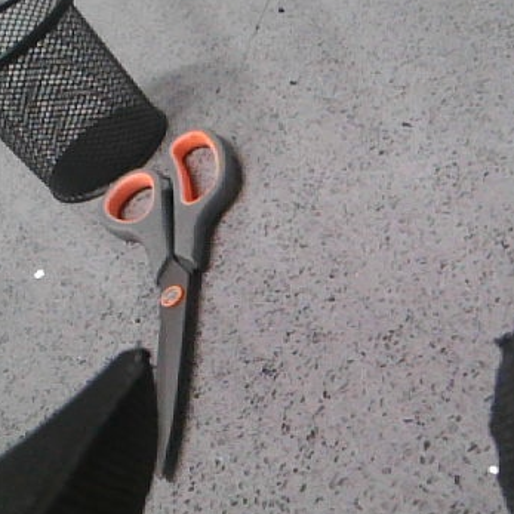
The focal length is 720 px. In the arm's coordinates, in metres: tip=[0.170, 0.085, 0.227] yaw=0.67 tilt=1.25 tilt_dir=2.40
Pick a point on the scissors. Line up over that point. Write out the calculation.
Scissors: pixel (177, 224)
Spot straight below the gripper: below the picture
Offset right in the picture ≈ -0.126 m
Offset up in the picture ≈ 0.193 m
Picture right, in the arm's axes = (cos(yaw), sin(yaw)) = (cos(0.67), sin(0.67)) = (0.784, 0.621)
Picture up, in the arm's axes = (-sin(yaw), cos(yaw)) = (-0.621, 0.784)
Move = offset right × picture right + offset up × picture up = -0.126 × (0.784, 0.621) + 0.193 × (-0.621, 0.784) = (-0.219, 0.073) m
Target = tip + move = (0.170, 0.085) + (-0.219, 0.073) = (-0.049, 0.158) m
Length of the move = √((-0.219)² + 0.073²) = 0.231 m
Already lined up (within 0.02 m)? 0.231 ≥ 0.02, so no
